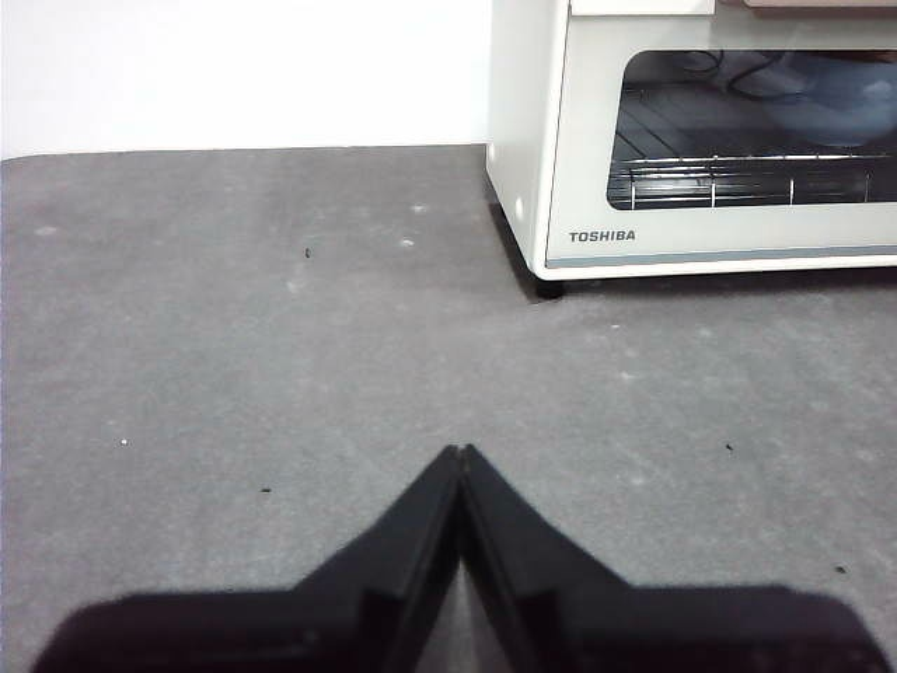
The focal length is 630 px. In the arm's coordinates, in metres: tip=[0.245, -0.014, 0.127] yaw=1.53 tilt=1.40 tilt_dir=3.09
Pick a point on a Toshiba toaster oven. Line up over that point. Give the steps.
Toshiba toaster oven: at (708, 161)
Going straight down, the gripper lands: below the image
Offset right in the image ≈ 0.148 m
Offset up in the image ≈ 0.288 m
Image right, in the arm's axes = (cos(yaw), sin(yaw)) = (cos(1.53), sin(1.53)) = (0.041, 0.999)
Image up, in the arm's axes = (-sin(yaw), cos(yaw)) = (-0.999, 0.041)
Move = offset right × image right + offset up × image up = 0.148 × (0.041, 0.999) + 0.288 × (-0.999, 0.041) = (-0.282, 0.160) m
Target = tip + move = (0.245, -0.014) + (-0.282, 0.160) = (-0.037, 0.146) m
Length of the move = √((-0.282)² + 0.160²) = 0.324 m
Lined up before the move (within 0.02 m)? 0.324 ≥ 0.02, so no
